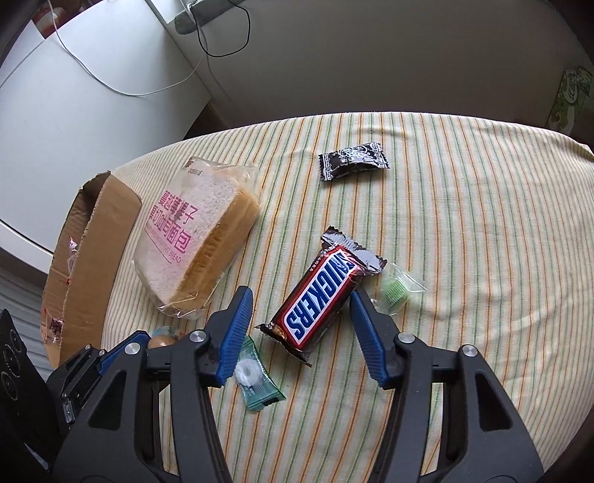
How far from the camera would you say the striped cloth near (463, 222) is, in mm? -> 123 mm
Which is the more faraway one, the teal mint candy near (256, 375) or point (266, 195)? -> point (266, 195)
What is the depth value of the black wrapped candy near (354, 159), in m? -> 0.160 m
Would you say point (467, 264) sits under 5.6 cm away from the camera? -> no
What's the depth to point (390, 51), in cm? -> 37.7 cm
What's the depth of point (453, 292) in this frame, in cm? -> 11.0 cm
